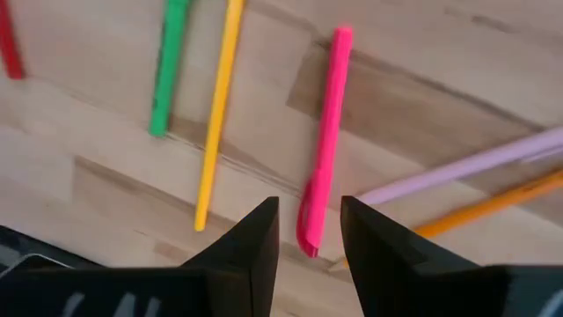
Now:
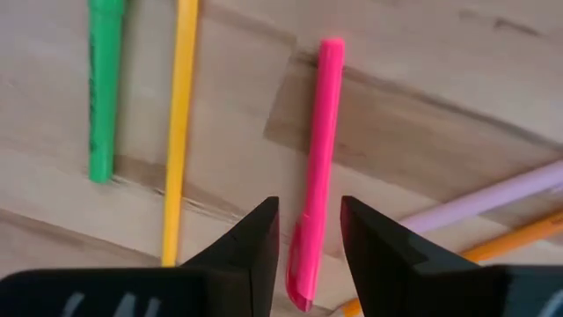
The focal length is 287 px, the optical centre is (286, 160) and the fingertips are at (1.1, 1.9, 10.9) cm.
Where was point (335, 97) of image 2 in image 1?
[343, 77]
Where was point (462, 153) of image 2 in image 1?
[446, 125]
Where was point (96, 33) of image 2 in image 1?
[168, 18]
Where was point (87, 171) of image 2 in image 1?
[147, 126]
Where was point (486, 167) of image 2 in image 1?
[467, 139]
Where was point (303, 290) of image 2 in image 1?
[311, 239]
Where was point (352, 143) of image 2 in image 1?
[356, 113]
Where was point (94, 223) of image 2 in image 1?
[147, 171]
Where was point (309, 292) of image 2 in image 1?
[316, 241]
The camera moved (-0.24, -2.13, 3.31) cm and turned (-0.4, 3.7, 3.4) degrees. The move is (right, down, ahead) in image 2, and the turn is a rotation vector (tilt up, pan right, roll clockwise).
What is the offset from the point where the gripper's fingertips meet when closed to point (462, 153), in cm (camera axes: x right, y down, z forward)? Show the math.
Same point in image 1: (446, 125)
Lens distortion: small
Without the rotation = (446, 125) rotated by (0.4, -3.7, -3.4) degrees = (420, 116)
Parallax in x = 420 - 462 = -42 px
Pixels from centre = 420 - 286 = 134 px
Depth = (focal length * move right - pixels from centre * move ahead) / parallax = (287 * (-0.24) - 134 * 3.31) / (-42) = (-68.88 - 443.54) / (-42) = -512.42 / (-42) = 12.2 cm
Right of the camera = (x - centre x) * depth / focal length = (462 - 286) * 12.2 / 287 = 7.5 cm
Down from the camera = (y - centre y) * depth / focal length = (153 - 160) * 12.2 / 287 = -0.3 cm
Offset = (right, down, depth) - fingertips = (7.5, -0.3, 12.2) - (1.1, 1.9, 10.9) = (6.4, -2.2, 1.3) cm
Would the fingertips close on that exact spot? no
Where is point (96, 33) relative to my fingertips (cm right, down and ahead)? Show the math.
Same point in image 1: (168, 18)
Lens distortion: small
Without the rotation = (168, 18) rotated by (0.4, -3.7, -3.4) degrees = (137, 19)
Parallax in x = 137 - 96 = 41 px
Pixels from centre = 137 - 286 = -149 px
Depth = (focal length * move right - pixels from centre * move ahead) / parallax = (287 * (-0.24) - (-149) * 3.31) / 41 = (-68.88 - (-493.19)) / 41 = 424.31 / 41 = 10.3 cm
Right of the camera = (x - centre x) * depth / focal length = (96 - 286) * 10.3 / 287 = -6.8 cm
Down from the camera = (y - centre y) * depth / focal length = (33 - 160) * 10.3 / 287 = -4.6 cm
Offset = (right, down, depth) - fingertips = (-6.8, -4.6, 10.3) - (1.1, 1.9, 10.9) = (-7.9, -6.5, -0.6) cm
Would the fingertips close on that exact spot? no
